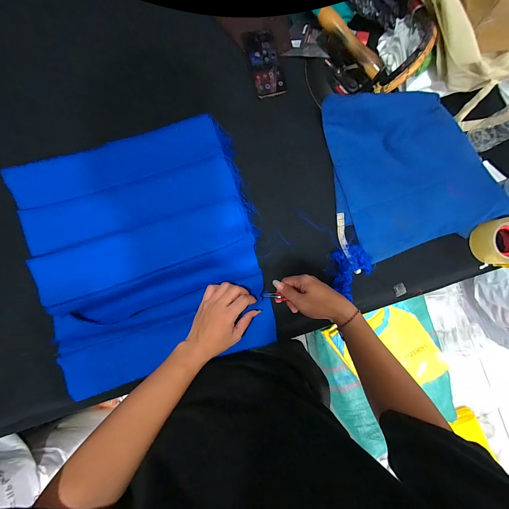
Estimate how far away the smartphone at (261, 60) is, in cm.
57.7
